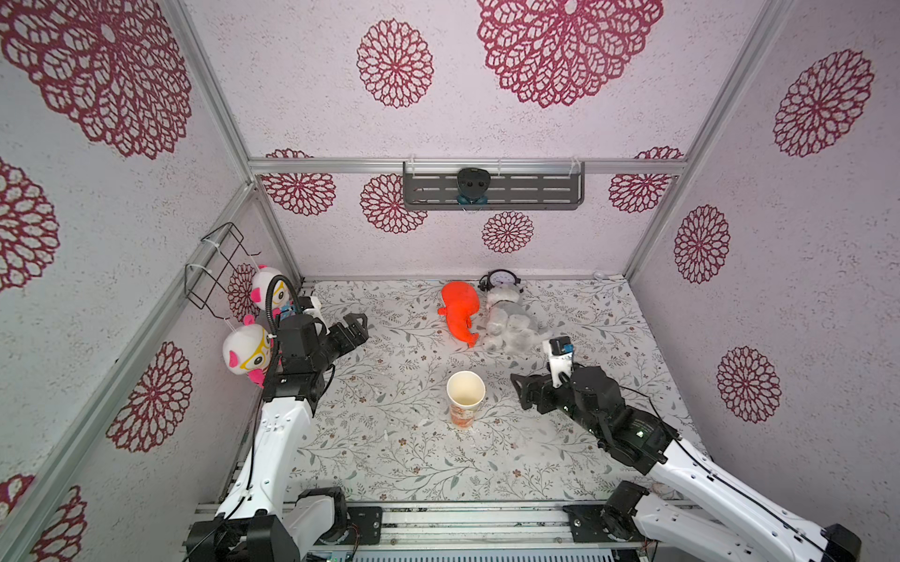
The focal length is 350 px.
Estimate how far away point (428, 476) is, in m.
0.825
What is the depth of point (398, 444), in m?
0.873
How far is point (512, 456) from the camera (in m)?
0.855
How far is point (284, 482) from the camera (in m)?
0.462
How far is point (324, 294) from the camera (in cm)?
119.3
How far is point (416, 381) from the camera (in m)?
0.983
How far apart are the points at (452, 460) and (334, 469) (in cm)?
28.2
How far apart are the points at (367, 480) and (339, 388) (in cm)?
26.2
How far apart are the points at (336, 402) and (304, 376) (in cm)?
39.7
